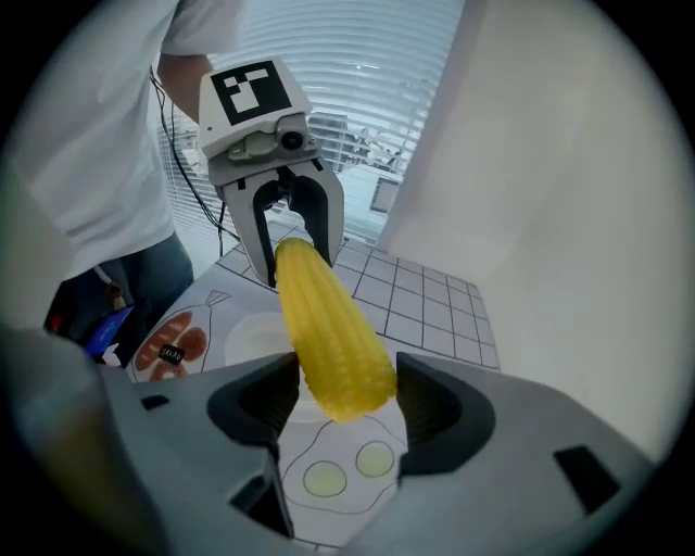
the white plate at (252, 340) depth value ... 8 in.
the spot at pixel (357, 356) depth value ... 3 in.
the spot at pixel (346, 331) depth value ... 3 in.
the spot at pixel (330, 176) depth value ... 6 in.
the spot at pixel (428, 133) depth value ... 9 in.
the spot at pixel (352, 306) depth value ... 4 in.
